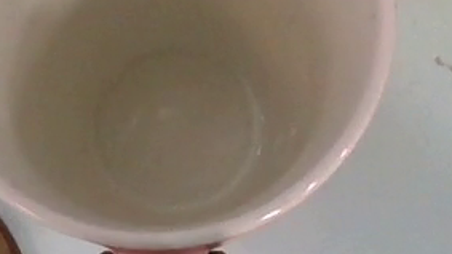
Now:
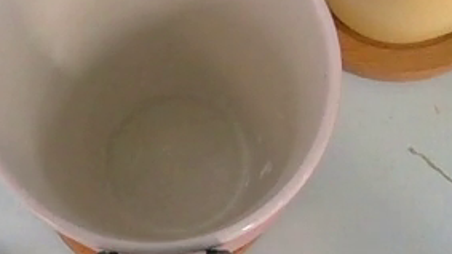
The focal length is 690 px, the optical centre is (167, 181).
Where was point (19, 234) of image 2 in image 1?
out of view
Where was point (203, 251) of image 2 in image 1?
moved
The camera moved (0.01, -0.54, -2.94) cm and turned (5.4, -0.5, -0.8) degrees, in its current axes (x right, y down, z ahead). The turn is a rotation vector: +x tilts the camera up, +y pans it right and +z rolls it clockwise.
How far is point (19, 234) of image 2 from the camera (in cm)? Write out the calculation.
Match in image 1: out of view, so can't triangulate
Depth ≈ 25.7 cm
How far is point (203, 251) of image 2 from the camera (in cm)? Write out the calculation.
Match in image 1: it moved, so can't triangulate
Depth ≈ 14.6 cm
